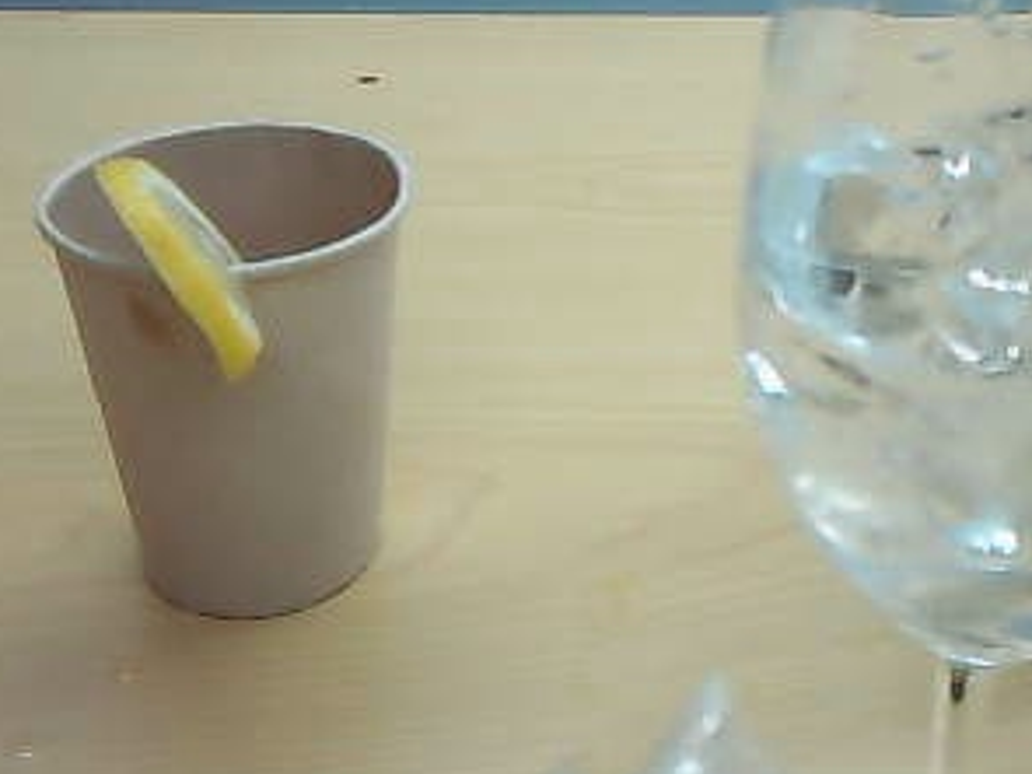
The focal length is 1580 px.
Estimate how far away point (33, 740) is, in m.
0.320
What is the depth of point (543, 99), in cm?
64.9
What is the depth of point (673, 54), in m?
0.707
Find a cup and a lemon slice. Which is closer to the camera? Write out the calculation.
Cup: at (250, 478), depth: about 33.4 cm
Lemon slice: at (194, 260), depth: about 28.3 cm
Depths: 28.3 < 33.4
Closer to the camera: lemon slice
